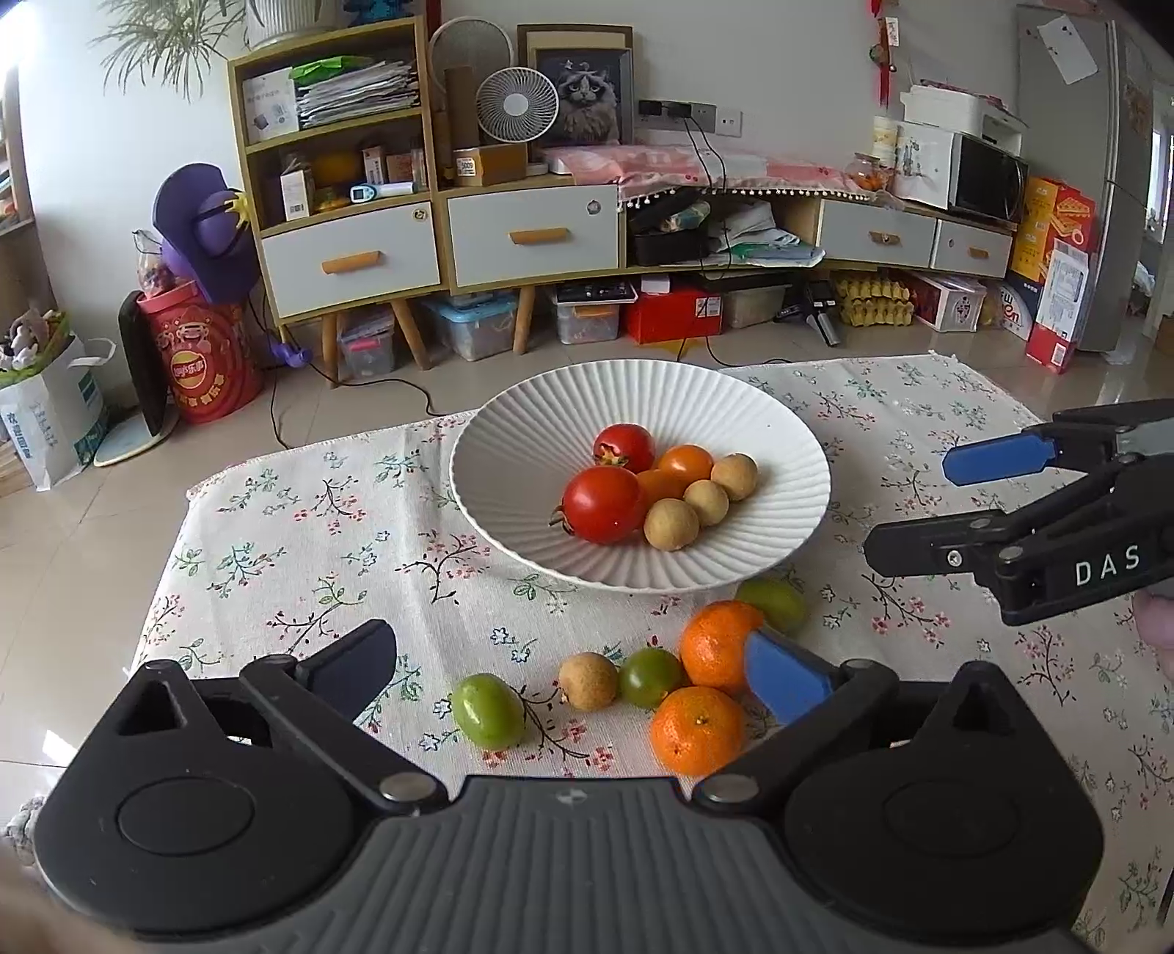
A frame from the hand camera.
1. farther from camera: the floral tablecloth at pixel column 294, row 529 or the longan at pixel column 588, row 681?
the floral tablecloth
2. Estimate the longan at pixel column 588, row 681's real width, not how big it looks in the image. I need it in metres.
0.025 m
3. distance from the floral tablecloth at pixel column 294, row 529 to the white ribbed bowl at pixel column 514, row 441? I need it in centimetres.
15.2 cm
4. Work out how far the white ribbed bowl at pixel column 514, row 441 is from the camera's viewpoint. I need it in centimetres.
32.4 cm
